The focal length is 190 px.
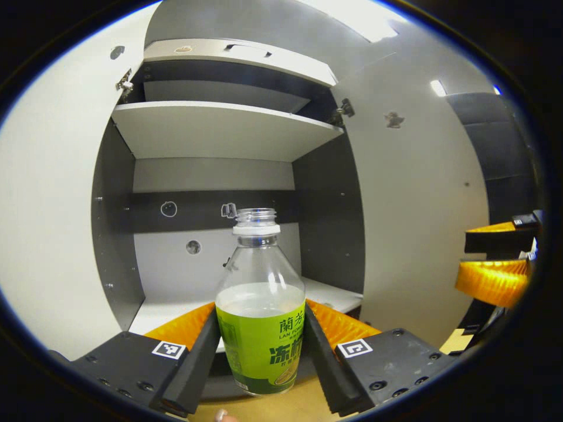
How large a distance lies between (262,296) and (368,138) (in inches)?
15.47

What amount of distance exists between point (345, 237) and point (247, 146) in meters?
0.367

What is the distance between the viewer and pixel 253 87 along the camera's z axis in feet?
1.318

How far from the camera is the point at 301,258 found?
0.618 meters

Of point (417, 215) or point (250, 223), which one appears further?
point (417, 215)

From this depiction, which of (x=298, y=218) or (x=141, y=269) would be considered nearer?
(x=141, y=269)

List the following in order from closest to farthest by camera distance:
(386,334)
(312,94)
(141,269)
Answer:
(386,334) < (141,269) < (312,94)

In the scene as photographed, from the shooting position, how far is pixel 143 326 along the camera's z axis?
0.222 meters

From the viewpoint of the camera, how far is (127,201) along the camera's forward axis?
33.6 cm

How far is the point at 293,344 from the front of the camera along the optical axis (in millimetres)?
96

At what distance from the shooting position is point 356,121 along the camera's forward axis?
14.20 inches

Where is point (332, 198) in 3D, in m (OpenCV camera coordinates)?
(0.134, -0.037, 0.479)

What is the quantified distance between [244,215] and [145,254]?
1.468 ft

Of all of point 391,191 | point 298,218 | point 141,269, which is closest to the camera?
point 391,191

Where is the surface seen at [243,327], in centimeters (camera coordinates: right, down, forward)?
(-2.0, 7.7, 8.8)

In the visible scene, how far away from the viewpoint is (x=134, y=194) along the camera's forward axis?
1.258 ft

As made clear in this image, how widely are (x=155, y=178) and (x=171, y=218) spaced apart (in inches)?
5.41

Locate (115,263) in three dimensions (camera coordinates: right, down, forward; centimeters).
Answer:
(-29.4, 10.9, 22.5)

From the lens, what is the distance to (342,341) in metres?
0.076

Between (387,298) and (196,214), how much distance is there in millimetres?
518

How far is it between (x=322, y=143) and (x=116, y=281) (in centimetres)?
60.5

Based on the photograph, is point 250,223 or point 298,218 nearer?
point 250,223

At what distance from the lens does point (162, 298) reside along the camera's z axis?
1.271 feet
